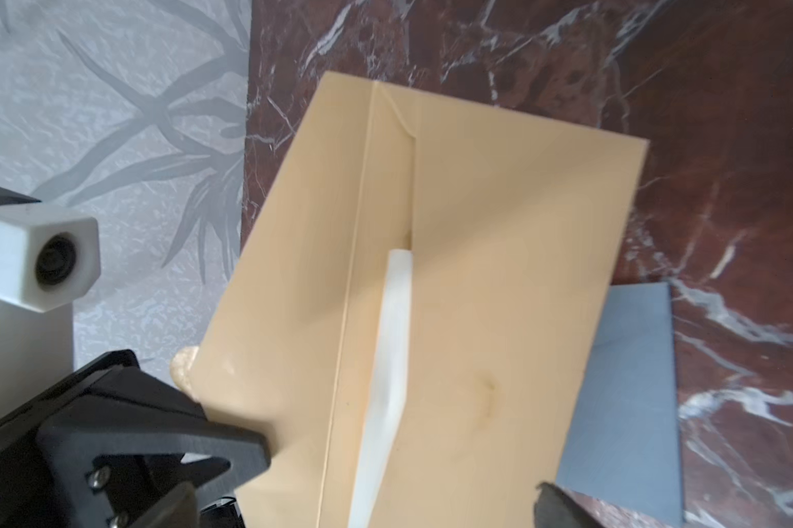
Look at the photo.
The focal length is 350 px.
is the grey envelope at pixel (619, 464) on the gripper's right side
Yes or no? yes
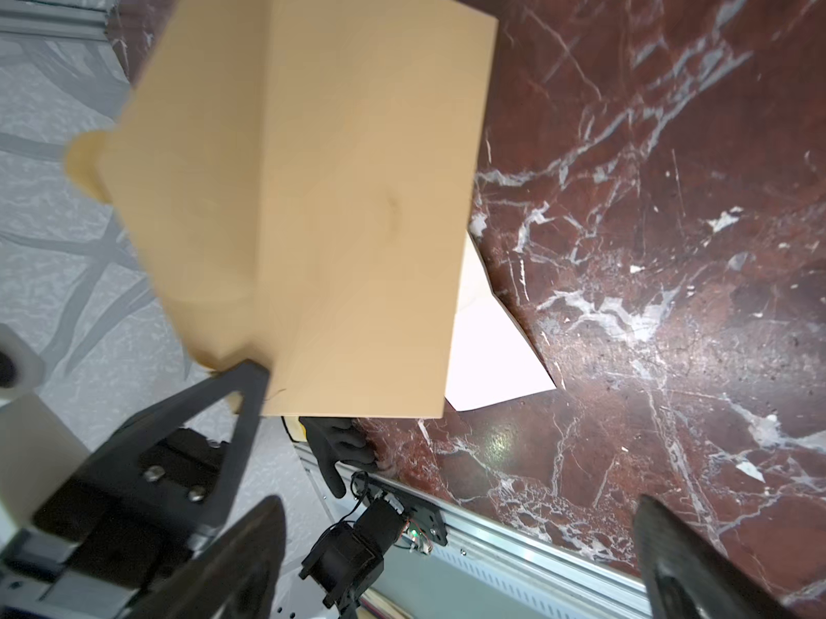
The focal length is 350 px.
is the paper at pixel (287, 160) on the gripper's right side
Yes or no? no
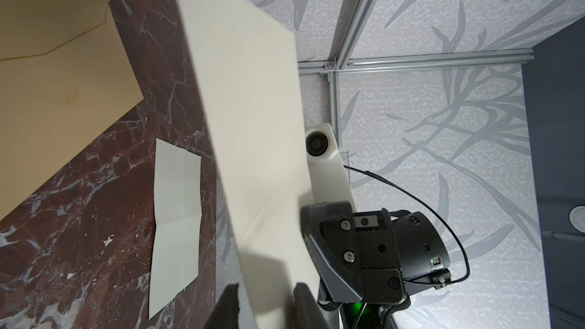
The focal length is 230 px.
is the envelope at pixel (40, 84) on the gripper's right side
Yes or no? no
